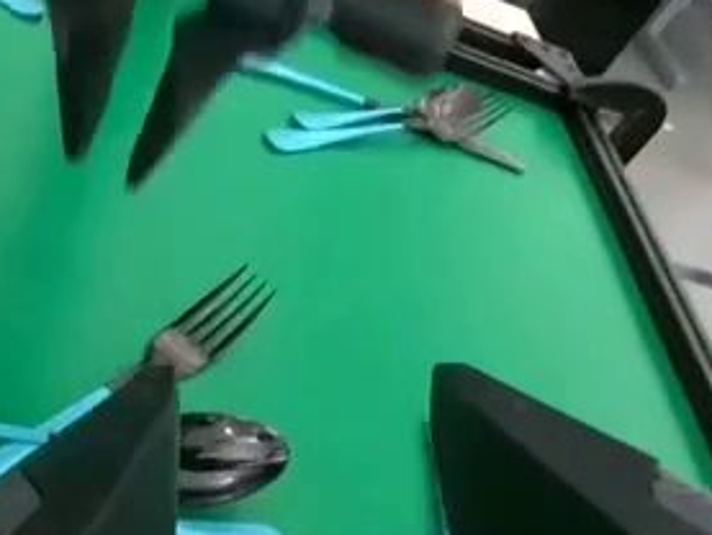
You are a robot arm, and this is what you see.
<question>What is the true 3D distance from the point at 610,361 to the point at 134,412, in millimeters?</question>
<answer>470 mm</answer>
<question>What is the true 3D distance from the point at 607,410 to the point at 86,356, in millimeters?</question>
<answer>294 mm</answer>
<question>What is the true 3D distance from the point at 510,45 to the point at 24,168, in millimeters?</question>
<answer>471 mm</answer>
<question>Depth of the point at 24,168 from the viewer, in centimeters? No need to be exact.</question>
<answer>39 cm</answer>
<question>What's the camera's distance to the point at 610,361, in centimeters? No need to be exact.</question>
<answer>52 cm</answer>
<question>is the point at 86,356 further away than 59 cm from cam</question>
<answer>No</answer>
